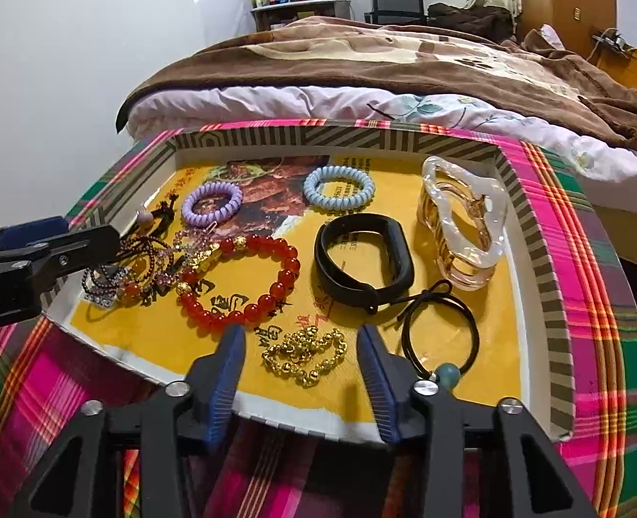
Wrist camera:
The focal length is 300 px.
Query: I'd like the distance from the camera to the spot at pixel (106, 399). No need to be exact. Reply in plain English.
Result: From the look of it, the spot at pixel (106, 399) is 132 millimeters from the camera.
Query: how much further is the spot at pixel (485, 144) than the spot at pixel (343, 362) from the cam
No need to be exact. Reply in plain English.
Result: From the viewpoint, the spot at pixel (485, 144) is farther than the spot at pixel (343, 362) by approximately 73 millimeters.
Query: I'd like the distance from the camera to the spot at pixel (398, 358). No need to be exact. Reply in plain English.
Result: In this image, the depth of the spot at pixel (398, 358) is roughly 94 millimeters.
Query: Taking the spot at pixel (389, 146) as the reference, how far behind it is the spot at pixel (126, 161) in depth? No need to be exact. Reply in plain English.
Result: The depth of the spot at pixel (126, 161) exceeds that of the spot at pixel (389, 146) by 96 millimeters.
